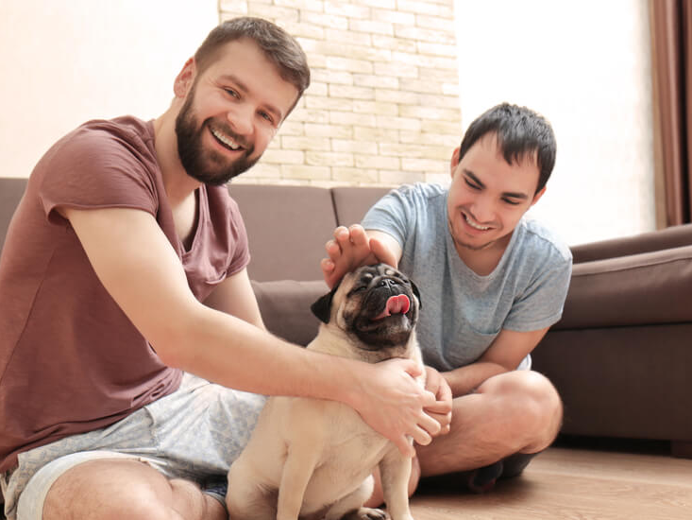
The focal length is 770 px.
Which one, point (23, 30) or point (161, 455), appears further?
point (23, 30)

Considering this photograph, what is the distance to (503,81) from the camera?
16.2 feet

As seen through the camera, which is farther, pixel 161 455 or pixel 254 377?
pixel 161 455

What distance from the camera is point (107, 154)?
136cm

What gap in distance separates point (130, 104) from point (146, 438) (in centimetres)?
257

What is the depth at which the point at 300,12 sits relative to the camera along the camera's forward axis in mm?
4178

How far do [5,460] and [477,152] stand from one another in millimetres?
1201

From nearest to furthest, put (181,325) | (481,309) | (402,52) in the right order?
(181,325) → (481,309) → (402,52)

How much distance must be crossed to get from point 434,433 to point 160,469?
0.54 meters

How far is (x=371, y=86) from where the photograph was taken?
436 cm

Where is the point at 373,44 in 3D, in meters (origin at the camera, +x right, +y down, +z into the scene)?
(0.16, -1.21, 4.40)

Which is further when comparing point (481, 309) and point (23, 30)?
point (23, 30)

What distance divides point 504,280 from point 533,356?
0.99 m

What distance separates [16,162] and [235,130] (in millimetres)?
2347

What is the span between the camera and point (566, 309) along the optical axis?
263 cm

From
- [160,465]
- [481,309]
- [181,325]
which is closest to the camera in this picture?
[181,325]

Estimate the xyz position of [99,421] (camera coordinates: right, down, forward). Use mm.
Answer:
(-475, 311, 1483)

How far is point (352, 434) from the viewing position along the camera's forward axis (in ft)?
4.67

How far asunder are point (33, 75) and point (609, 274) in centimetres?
265

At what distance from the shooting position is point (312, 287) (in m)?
2.55

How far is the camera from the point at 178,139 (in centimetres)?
153

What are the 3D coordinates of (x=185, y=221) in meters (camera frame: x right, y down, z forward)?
(-0.34, -0.08, 1.64)

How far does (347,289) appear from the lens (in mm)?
1489
